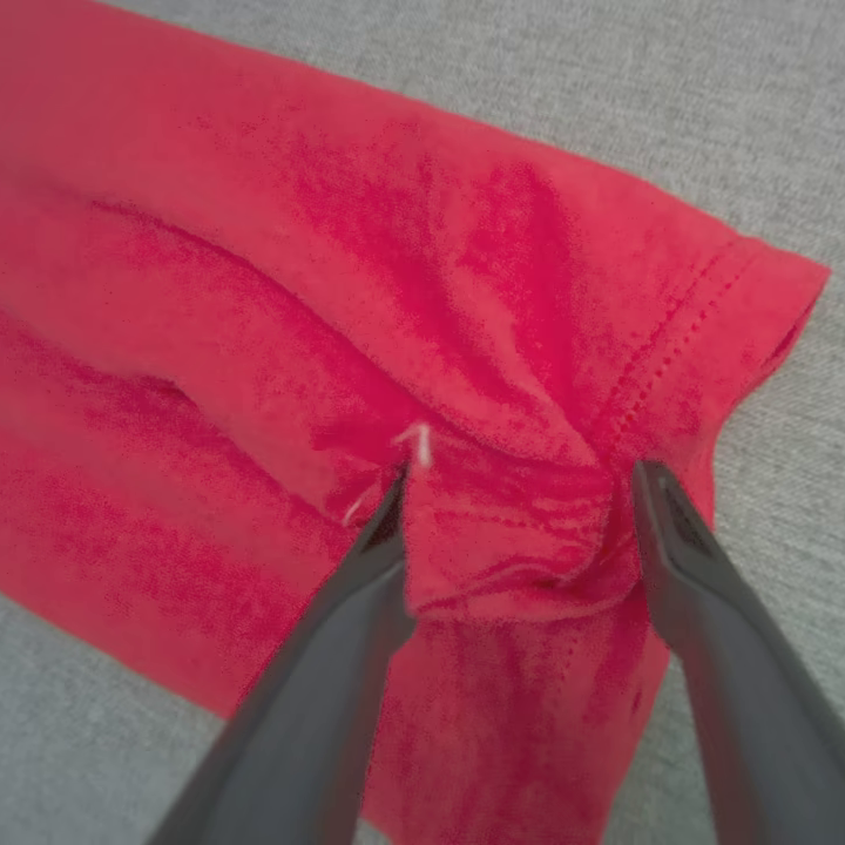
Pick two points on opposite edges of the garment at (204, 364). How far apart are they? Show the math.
Actual size ≈ 13.9 cm
Edges: (91, 642), (323, 73)
Size in the image = sqrt((323 - 91)^2 + (642 - 73)^2) = 614 px
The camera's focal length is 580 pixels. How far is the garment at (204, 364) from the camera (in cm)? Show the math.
Depth = focal length * actual size / size in the image = 580 * 13.9 / 614 = 13.1 cm
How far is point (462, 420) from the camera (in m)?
0.108
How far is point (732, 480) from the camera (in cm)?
11.2
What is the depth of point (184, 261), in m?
0.131
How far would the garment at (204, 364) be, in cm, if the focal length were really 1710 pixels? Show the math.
Depth = focal length * actual size / size in the image = 1710 * 13.9 / 614 = 38.7 cm
